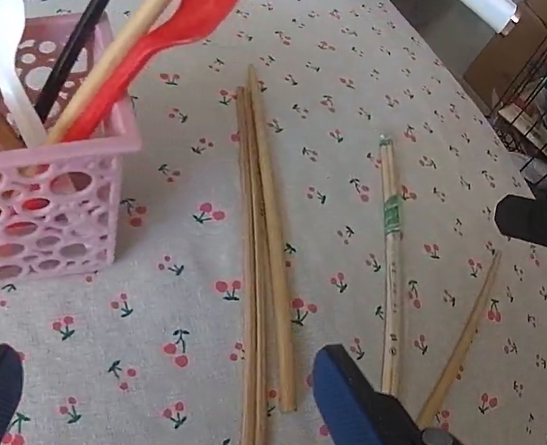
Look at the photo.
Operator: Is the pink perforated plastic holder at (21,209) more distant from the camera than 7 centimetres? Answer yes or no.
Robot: yes
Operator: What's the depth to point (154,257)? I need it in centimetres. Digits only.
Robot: 21.9
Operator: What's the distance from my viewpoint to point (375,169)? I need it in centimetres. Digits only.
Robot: 31.2
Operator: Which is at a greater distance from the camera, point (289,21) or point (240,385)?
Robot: point (289,21)
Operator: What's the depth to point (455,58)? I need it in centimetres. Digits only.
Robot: 115.2
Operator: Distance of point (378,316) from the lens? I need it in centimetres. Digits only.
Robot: 25.2
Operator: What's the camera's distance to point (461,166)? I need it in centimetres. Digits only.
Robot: 35.5
